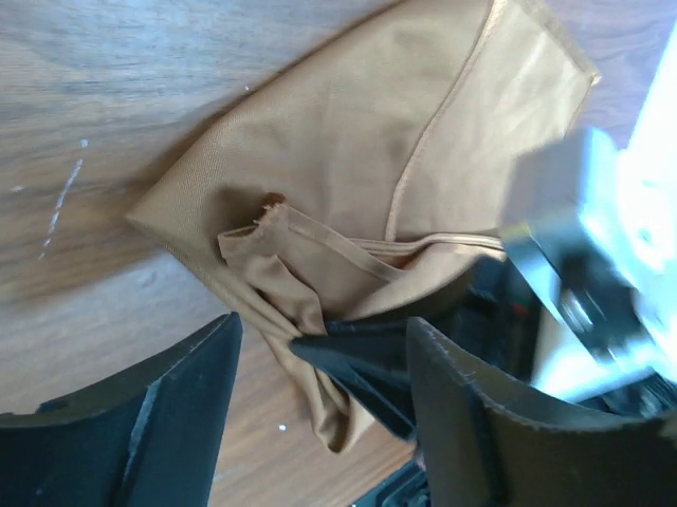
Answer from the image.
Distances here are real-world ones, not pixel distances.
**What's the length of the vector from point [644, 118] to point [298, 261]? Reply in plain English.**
Roughly 45.1 centimetres.

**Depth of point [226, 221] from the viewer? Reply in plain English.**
Estimated at 17.4 centimetres.

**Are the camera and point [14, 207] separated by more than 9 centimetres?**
yes

